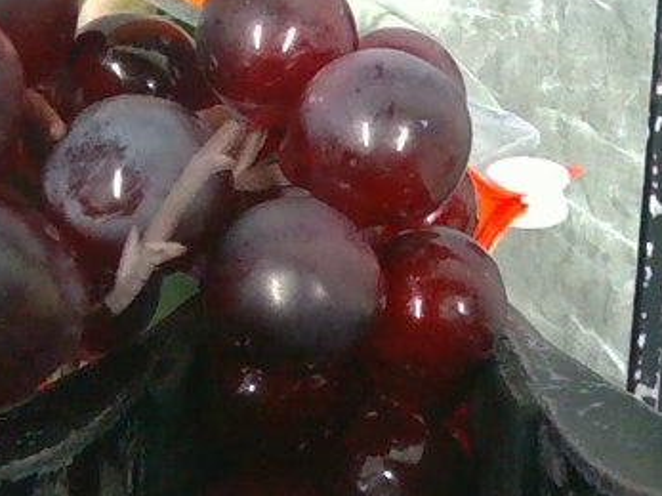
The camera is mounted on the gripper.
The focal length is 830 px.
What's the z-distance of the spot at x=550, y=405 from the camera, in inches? Approx. 3 inches
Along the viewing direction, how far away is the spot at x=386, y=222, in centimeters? Approx. 12 centimeters
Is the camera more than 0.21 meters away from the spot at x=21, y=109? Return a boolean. False
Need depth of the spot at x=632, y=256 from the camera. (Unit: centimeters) Approx. 34 centimeters
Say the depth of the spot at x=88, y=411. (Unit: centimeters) Approx. 9 centimeters
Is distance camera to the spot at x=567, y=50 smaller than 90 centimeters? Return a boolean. True
